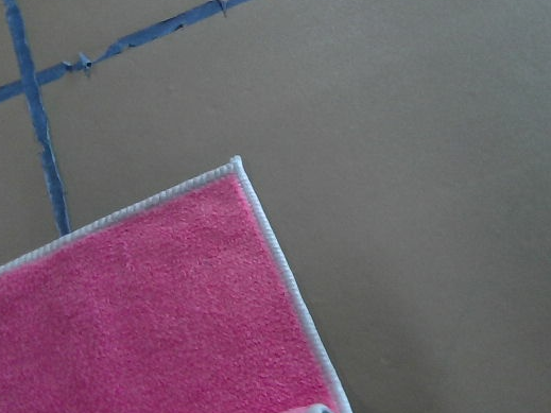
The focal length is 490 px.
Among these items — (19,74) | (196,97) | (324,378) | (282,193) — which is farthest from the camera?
(19,74)

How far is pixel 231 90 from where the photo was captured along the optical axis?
282 mm

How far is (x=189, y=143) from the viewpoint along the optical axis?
0.907ft

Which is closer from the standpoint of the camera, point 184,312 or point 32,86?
point 184,312

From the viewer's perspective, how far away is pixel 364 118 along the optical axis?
0.877 ft

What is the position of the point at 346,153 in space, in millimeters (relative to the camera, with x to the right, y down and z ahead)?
(38, -29, 264)

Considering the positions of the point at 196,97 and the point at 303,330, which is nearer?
the point at 303,330

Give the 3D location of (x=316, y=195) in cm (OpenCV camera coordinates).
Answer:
(2.2, -0.6, 26.0)

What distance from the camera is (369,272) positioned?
247mm

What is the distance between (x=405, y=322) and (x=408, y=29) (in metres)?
0.163

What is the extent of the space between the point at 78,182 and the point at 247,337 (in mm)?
131

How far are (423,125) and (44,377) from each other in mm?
236

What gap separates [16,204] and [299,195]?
0.163m

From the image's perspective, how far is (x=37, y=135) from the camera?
0.292m

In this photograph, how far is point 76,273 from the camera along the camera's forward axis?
26.4 cm

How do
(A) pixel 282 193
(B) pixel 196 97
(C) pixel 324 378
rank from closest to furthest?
(C) pixel 324 378 → (A) pixel 282 193 → (B) pixel 196 97

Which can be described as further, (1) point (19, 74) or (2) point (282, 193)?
(1) point (19, 74)

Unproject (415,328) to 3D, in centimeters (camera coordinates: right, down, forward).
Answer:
(6.8, 5.9, 23.7)

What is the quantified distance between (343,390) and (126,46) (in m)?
0.231

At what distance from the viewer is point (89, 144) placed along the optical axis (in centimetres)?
28.5

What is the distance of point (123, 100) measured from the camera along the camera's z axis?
289 mm

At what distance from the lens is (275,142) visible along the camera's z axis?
0.270 metres

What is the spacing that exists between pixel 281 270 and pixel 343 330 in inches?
1.66
